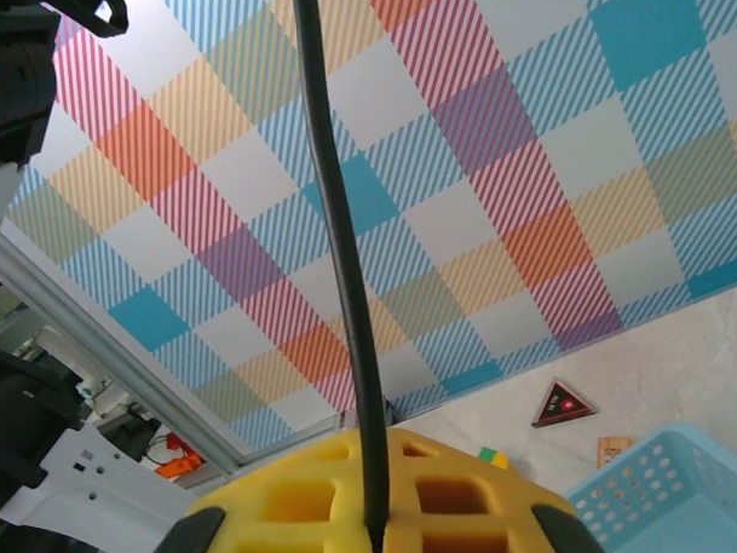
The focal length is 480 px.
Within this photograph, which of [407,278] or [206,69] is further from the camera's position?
[407,278]

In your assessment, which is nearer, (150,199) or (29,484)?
(29,484)

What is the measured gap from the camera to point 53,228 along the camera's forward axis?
2.022 ft

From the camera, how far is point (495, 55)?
480mm

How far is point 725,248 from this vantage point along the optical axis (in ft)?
1.88

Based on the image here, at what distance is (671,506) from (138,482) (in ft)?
1.42

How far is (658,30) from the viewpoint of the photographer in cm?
46.0

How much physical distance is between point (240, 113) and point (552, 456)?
1.643 feet

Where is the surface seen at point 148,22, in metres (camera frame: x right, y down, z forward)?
(-0.227, -0.262, 0.486)

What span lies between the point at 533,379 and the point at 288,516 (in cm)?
56.9

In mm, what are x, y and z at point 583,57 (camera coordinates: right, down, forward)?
(217, -221, 475)

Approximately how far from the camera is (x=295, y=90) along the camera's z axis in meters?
0.51

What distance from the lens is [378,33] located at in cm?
47.7

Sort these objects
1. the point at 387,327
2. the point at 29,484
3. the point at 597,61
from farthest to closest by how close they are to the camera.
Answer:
the point at 387,327
the point at 597,61
the point at 29,484

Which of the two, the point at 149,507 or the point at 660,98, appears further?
the point at 660,98

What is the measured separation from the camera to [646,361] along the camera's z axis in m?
0.52

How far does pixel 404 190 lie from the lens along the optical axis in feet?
1.83

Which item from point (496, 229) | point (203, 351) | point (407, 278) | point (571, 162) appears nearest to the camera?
point (571, 162)

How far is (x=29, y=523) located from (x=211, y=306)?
1.206 ft

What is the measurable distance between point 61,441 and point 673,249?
65.8 centimetres

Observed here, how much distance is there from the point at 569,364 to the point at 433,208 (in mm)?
252

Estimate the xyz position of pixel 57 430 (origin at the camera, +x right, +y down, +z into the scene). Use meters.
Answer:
(-0.228, 0.113, 0.345)

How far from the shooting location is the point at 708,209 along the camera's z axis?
0.55 metres
